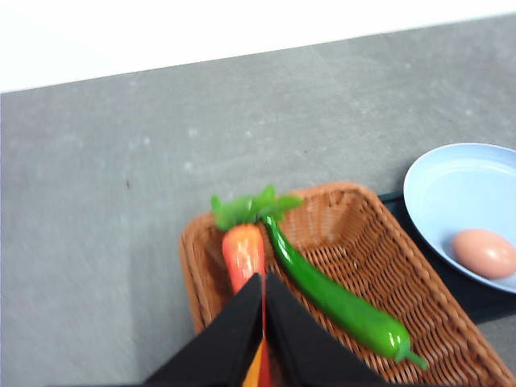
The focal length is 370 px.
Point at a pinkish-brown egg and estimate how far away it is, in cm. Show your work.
Location: (484, 252)
Edge pixels: (484, 230), (484, 276)
Size in pixels = 276 - 230 = 46 px
Physical size ≈ 4.6 cm
Distance = focal length * physical size / size in pixels = 370 * 4.6 / 46 = 37.0 cm
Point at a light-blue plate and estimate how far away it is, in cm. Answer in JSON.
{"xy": [451, 194], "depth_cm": 44.8}
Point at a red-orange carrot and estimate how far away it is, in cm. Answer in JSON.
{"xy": [243, 254], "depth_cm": 31.6}
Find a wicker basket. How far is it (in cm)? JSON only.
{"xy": [347, 234], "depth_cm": 38.6}
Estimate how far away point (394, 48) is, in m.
0.713
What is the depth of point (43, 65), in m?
0.613
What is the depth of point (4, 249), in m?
0.403
